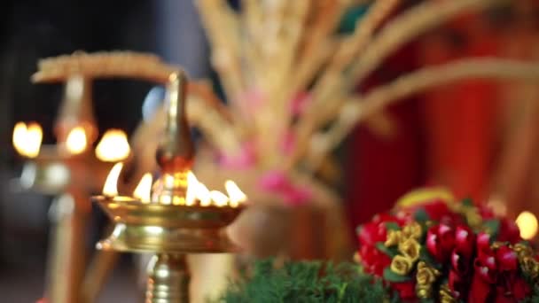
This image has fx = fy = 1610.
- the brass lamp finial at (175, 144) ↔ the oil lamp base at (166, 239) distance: 11 cm
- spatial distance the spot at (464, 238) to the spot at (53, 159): 60 cm
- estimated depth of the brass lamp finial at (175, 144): 154 cm
